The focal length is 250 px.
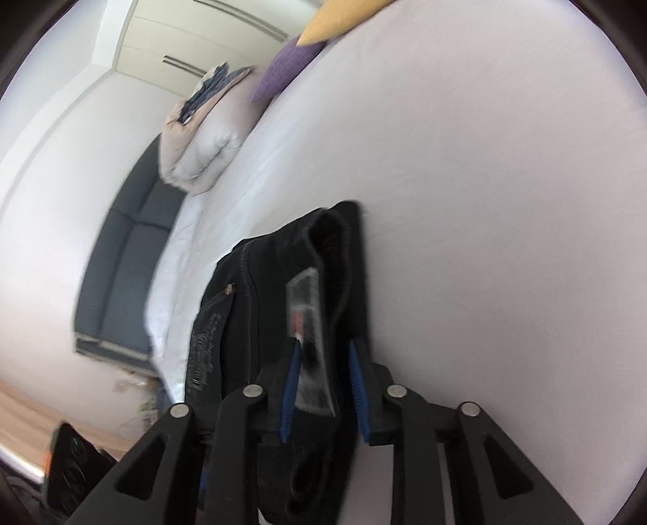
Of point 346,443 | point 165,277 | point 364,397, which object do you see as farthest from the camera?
point 165,277

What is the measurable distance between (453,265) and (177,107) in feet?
4.275

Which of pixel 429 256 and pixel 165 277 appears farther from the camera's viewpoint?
pixel 165 277

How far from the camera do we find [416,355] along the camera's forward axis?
0.108 meters

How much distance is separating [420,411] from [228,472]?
5.9 centimetres

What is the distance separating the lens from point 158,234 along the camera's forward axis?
1.448 metres

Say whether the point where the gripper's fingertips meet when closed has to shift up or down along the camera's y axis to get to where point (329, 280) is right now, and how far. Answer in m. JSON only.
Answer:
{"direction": "up", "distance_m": 0.033}

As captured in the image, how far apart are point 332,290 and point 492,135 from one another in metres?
0.137

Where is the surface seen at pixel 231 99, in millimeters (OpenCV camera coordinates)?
(-426, -809, 870)

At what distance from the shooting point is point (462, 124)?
4.72 inches

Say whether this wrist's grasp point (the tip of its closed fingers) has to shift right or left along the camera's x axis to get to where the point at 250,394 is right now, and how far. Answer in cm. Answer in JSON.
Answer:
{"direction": "left", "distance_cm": 2.6}

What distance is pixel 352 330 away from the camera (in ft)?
0.430

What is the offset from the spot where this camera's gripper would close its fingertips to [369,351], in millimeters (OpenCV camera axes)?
(24, 6, 1)

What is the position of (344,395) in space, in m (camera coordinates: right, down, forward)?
(0.011, 0.064, 0.119)

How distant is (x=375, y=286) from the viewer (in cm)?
14.3

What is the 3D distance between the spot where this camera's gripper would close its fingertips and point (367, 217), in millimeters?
93

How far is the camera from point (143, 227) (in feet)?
4.538

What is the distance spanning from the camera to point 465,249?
0.104 meters

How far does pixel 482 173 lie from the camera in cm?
10.4

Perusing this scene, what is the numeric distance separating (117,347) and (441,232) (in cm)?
172.1

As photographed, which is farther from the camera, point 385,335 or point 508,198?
point 385,335

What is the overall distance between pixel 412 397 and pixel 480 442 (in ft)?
0.097

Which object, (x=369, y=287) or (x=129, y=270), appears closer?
(x=369, y=287)

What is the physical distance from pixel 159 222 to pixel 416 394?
1.895 metres

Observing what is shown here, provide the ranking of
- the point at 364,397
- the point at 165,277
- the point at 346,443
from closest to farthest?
the point at 364,397 < the point at 346,443 < the point at 165,277

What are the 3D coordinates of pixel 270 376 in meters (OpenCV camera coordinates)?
(-0.021, 0.040, 0.089)

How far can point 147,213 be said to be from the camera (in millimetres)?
1420
